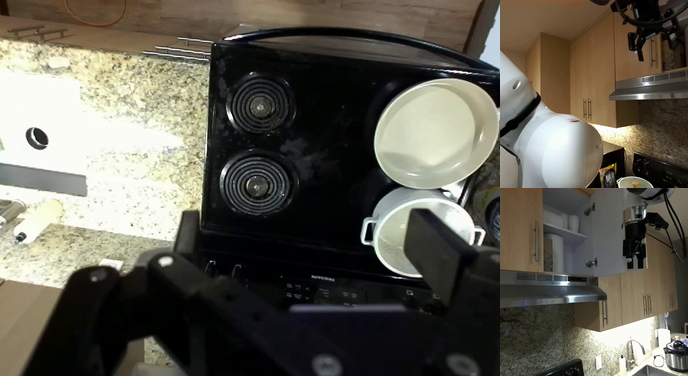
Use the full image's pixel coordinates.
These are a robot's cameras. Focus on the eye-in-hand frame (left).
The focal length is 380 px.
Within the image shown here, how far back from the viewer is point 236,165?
1120 mm

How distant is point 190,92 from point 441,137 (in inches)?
27.25

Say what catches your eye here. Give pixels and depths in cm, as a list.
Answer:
- black stove [316,130]: 106.2 cm
- cream pan [438,132]: 102.1 cm
- white pot [387,224]: 106.0 cm

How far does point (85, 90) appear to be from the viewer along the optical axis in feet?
3.65

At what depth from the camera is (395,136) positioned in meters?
1.03

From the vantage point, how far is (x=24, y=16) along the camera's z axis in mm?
1885

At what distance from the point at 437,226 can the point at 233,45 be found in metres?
0.93

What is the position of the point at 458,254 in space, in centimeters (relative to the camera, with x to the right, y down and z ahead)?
(6.9, 2.2, 12.9)

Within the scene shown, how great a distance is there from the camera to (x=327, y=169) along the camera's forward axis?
1.11m

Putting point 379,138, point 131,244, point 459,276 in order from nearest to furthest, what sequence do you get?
1. point 459,276
2. point 379,138
3. point 131,244

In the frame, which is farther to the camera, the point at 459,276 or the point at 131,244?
the point at 131,244

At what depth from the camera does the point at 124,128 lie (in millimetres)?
1162

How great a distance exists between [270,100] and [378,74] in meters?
0.28

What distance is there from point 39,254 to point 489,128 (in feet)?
4.36

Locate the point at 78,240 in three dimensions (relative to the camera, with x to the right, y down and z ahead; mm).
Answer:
(-585, 180, 1277)

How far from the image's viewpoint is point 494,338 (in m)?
0.08

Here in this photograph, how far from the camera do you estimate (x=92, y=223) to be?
52.66 inches

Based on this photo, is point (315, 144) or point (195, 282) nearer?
point (195, 282)
